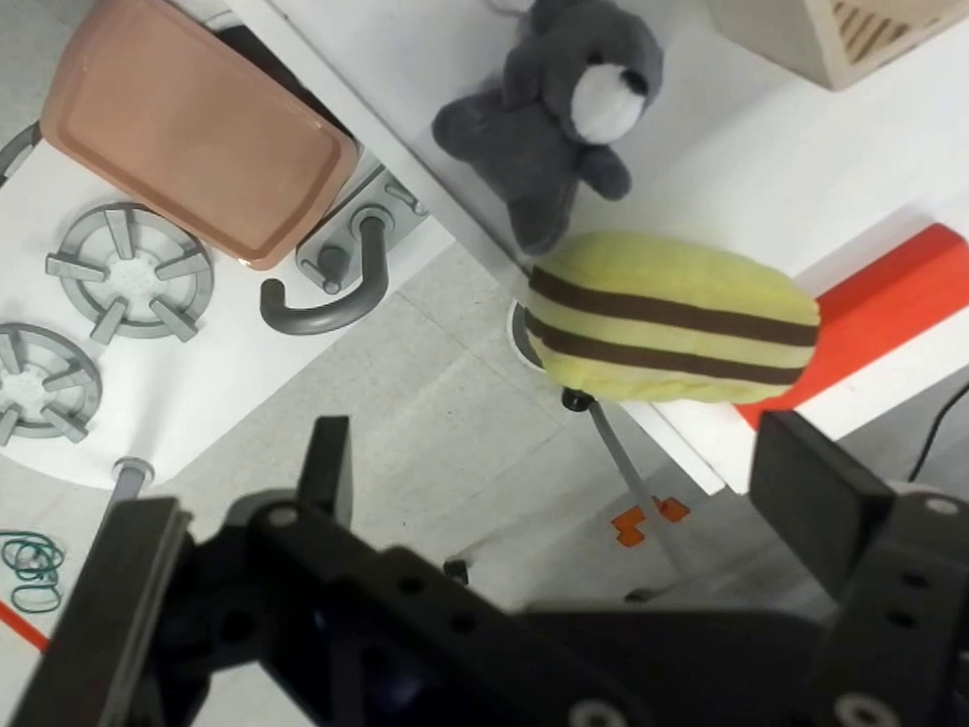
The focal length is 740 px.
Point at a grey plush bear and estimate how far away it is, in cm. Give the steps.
Pixel: (532, 129)
Endpoints: (504, 67), (630, 177)
Size in the image = √((630 − 504)² + (177 − 67)²) = 167 px
True size ≈ 4.5 cm
Depth = focal length × true size / size in the image = 740 × 4.5 / 167 = 19.9 cm
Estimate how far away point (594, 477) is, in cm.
142.2
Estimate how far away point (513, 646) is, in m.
0.08
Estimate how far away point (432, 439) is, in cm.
137.1
